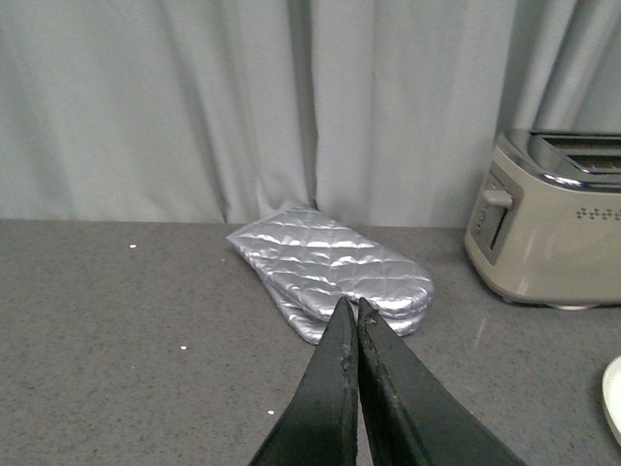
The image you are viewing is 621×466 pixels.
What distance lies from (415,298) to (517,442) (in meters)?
0.164

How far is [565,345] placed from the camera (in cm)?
45.3

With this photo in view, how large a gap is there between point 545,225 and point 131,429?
0.473 m

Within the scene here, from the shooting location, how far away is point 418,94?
540 millimetres

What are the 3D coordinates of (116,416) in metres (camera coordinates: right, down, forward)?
(-0.181, 0.167, 0.360)

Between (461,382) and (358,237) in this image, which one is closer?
(461,382)

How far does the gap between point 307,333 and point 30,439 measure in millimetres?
273

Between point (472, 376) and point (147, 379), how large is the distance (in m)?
0.342

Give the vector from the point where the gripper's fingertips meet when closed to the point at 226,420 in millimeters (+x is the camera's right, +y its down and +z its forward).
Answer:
(-89, 152, 259)

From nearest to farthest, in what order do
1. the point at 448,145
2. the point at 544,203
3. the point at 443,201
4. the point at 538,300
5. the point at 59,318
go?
the point at 544,203, the point at 59,318, the point at 538,300, the point at 448,145, the point at 443,201

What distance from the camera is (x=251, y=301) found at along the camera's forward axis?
0.497 metres

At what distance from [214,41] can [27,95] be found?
0.901 ft

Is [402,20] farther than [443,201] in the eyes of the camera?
No

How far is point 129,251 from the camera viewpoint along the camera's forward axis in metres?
0.577

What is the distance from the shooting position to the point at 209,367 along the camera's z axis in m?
0.410

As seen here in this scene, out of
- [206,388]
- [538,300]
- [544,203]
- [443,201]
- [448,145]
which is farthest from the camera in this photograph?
[443,201]

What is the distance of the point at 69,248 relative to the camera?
578mm

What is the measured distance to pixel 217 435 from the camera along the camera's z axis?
13.75 inches

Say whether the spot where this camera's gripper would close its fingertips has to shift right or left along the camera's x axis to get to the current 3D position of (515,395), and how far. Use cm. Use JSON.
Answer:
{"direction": "right", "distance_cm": 20.1}

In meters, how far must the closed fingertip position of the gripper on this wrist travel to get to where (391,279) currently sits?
0.380

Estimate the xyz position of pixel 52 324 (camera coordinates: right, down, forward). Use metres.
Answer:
(-0.303, 0.101, 0.452)

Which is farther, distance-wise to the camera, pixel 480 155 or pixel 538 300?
pixel 480 155

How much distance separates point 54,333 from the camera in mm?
441

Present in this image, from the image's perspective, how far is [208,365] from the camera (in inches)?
16.25

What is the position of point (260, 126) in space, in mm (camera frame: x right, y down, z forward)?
(-70, -157, 545)

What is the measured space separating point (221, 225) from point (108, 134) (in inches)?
8.45

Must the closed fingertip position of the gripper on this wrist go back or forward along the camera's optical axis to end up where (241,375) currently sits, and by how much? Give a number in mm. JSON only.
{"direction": "forward", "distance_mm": 302}
